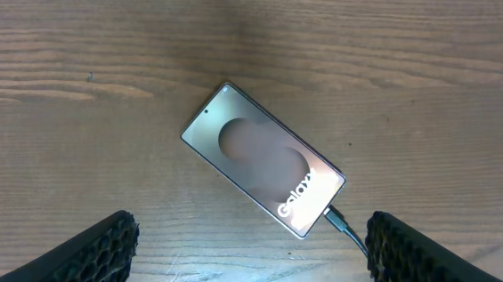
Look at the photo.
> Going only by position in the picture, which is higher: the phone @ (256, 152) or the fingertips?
the phone @ (256, 152)
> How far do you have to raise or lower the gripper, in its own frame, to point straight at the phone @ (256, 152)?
down 3.2 in
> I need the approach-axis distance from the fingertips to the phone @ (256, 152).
7.1 in
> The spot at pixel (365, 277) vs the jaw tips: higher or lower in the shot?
lower
